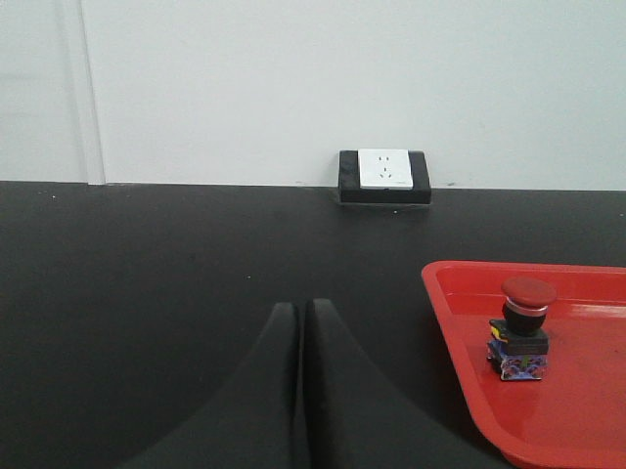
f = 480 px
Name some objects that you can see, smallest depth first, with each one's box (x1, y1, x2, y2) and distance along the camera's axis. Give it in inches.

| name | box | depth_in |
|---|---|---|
| red plastic tray | [423, 261, 626, 469] | 13.8 |
| red emergency stop button | [502, 277, 557, 308] | 14.4 |
| white power outlet | [358, 149, 414, 191] | 32.1 |

